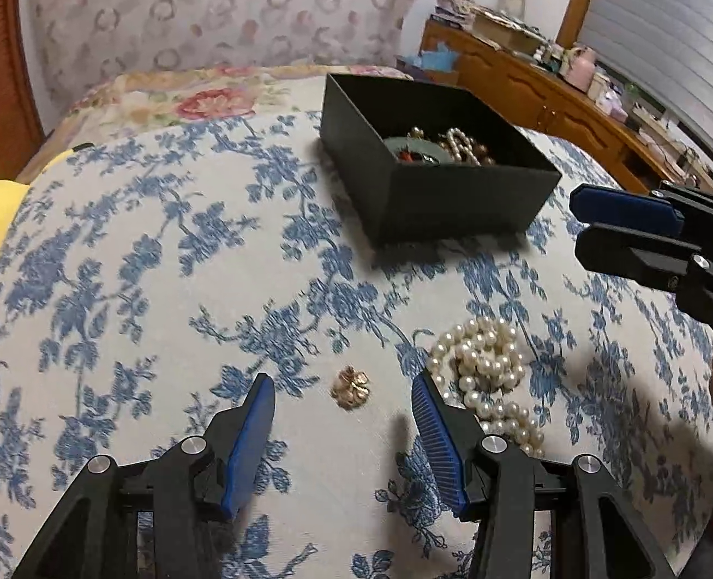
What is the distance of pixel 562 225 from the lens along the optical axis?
0.25 meters

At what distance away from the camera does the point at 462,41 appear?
4.855ft

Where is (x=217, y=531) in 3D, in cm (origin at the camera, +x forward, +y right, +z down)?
(9.3, -5.1, 9.0)

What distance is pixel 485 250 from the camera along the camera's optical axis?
20.6 centimetres

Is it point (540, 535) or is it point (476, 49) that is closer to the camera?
point (540, 535)

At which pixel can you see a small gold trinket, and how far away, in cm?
(351, 387), 13.8 cm

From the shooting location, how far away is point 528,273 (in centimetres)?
20.1

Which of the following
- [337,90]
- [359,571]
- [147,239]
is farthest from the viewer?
[337,90]

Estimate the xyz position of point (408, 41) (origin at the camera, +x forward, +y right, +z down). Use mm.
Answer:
(1761, 359, -1645)

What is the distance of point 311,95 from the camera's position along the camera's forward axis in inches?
37.95

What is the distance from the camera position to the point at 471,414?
0.306 feet

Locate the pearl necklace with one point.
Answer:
(489, 362)

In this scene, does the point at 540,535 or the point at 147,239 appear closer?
the point at 540,535

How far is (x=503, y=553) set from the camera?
43 millimetres

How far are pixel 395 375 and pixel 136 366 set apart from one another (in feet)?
0.39

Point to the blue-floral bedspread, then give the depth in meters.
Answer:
(137,275), 0.151 meters

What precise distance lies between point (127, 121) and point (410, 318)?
1.02 meters

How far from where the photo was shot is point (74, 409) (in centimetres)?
10.4

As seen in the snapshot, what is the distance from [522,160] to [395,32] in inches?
83.19
